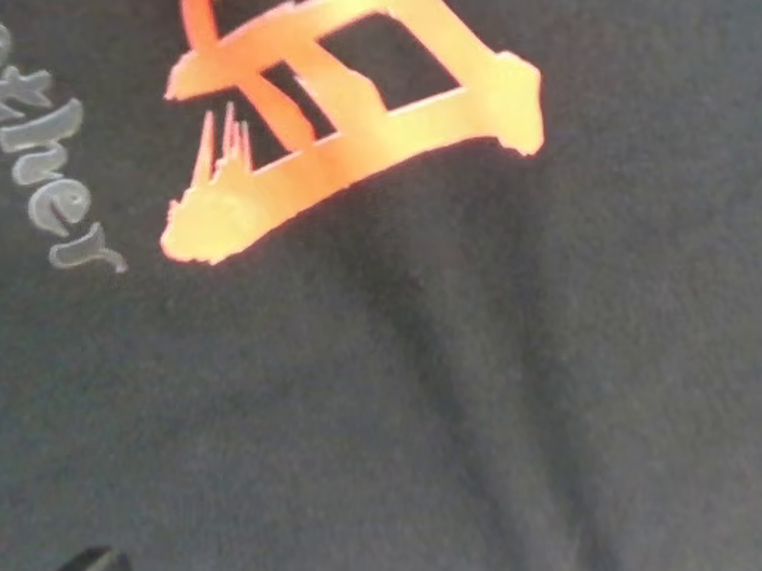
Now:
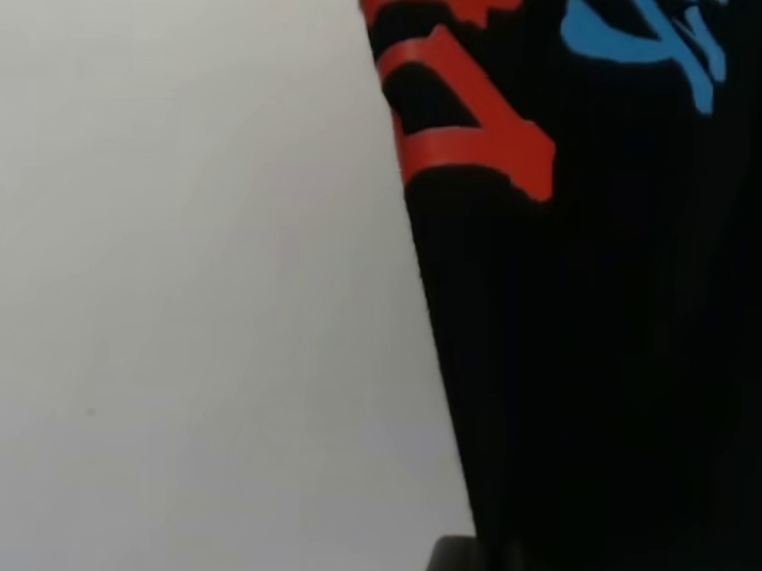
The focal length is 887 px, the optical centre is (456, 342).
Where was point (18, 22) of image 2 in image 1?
out of view
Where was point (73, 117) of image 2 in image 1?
out of view
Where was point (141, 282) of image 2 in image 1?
out of view
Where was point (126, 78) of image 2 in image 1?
out of view
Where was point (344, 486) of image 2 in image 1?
out of view
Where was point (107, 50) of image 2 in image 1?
out of view
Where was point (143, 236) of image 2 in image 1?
out of view
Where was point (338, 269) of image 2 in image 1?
out of view
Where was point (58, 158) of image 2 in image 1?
out of view
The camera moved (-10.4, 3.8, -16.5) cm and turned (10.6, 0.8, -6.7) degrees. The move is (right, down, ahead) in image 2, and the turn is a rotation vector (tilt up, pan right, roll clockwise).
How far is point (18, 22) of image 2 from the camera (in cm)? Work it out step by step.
In image 1: out of view, so can't triangulate
Depth by eye ≈ 31.1 cm
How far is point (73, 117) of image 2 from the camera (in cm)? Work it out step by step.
In image 1: out of view, so can't triangulate
Depth by eye ≈ 31.2 cm
